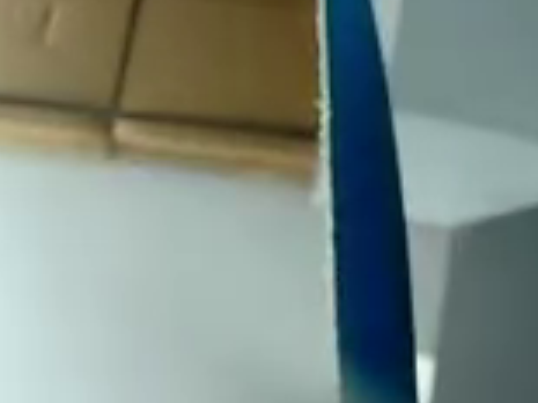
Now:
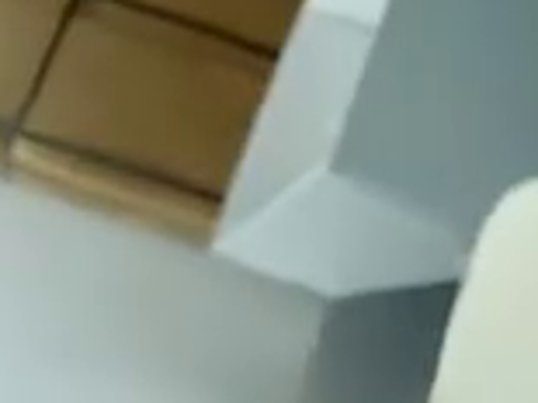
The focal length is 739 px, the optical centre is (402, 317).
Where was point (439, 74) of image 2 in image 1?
out of view
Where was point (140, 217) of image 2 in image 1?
[255, 172]
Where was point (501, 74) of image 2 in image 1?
out of view
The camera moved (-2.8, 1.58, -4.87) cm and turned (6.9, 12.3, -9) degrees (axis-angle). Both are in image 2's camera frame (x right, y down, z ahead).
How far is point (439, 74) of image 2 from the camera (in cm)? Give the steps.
Same point in image 1: out of view, so can't triangulate
Depth ~ 39.7 cm
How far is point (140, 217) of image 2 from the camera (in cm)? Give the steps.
Same point in image 1: (255, 172)
Lens distortion: too large to triangulate
Depth ~ 141.5 cm
